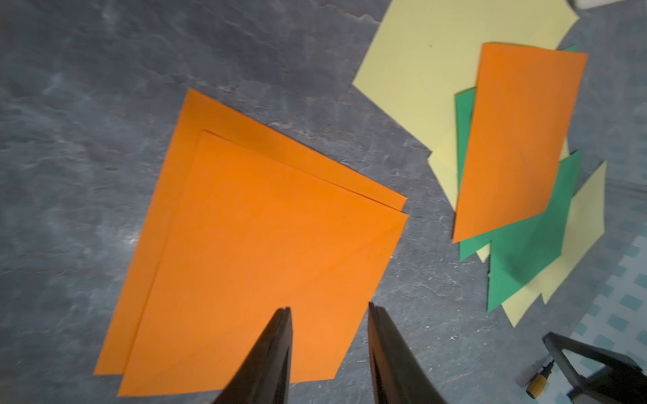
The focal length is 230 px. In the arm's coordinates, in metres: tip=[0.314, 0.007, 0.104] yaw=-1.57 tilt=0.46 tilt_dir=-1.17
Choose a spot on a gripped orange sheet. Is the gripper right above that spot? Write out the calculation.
Gripped orange sheet: pixel (277, 240)
Where the gripper would land: (277, 232)
Error right in the picture ≈ -0.001 m
Error up in the picture ≈ -0.006 m
Picture right, in the arm's axes = (cos(yaw), sin(yaw)) = (cos(-1.57), sin(-1.57)) = (0.001, -1.000)
Picture up, in the arm's axes = (-sin(yaw), cos(yaw)) = (1.000, 0.001)
Move = error right · picture right + error up · picture up = -0.001 · (0.001, -1.000) + (-0.006) · (1.000, 0.001) = (-0.006, 0.001) m
Target = tip + move = (0.314, 0.007) + (-0.006, 0.001) = (0.308, 0.008) m
Length of the move = √((-0.006)² + 0.001²) = 0.006 m
Lined up (within 0.02 m)? 0.006 < 0.02, so yes
